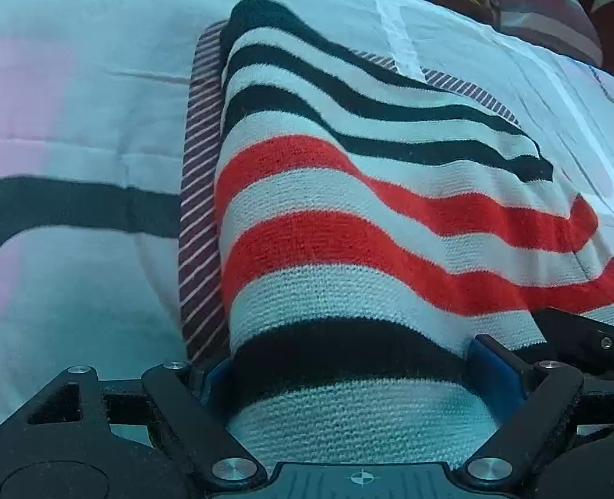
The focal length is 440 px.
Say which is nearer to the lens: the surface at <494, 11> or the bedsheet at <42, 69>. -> the bedsheet at <42, 69>
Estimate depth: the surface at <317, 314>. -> about 10.5 cm
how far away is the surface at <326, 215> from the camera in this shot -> about 12.5 cm
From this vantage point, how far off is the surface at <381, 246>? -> about 12.8 cm
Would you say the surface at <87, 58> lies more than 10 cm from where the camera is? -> yep
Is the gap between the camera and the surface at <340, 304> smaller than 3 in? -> nope
